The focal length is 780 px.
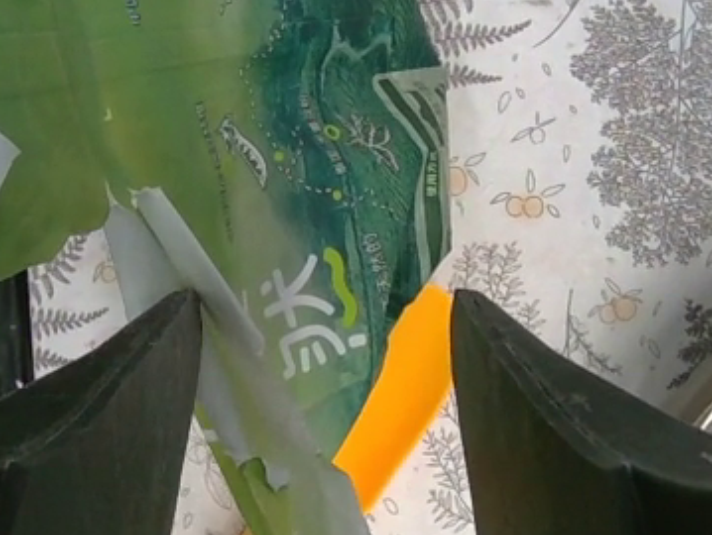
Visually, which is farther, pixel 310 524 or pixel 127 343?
pixel 310 524

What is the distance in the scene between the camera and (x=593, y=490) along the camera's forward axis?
0.234 ft

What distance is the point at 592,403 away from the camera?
9.4cm

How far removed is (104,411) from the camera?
0.292ft

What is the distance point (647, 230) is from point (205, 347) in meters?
0.251

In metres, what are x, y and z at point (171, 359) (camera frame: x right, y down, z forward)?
(-0.029, 0.014, 0.124)

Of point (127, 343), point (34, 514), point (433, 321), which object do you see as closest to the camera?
point (34, 514)

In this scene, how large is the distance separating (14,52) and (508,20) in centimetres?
27.7

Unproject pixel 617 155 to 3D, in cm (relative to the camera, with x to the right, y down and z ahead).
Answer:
(11.5, -5.0, 34.5)

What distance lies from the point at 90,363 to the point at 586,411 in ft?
0.209

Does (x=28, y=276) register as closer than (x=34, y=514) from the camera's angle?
No

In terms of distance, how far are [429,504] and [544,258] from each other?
122mm

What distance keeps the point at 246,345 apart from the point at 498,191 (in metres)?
0.214

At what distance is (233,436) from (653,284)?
0.246 meters

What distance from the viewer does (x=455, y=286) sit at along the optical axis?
1.152ft

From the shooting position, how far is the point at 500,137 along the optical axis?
0.345 m

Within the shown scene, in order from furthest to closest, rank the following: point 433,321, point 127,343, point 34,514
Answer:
point 433,321 > point 127,343 > point 34,514

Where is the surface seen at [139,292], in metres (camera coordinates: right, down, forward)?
(-0.043, 0.005, 0.156)

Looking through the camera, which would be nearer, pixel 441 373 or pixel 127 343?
pixel 127 343

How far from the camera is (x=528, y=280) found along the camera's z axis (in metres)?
0.351

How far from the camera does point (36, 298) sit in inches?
14.00

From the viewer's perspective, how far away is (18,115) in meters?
0.099

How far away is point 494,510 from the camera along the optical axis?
0.112 m
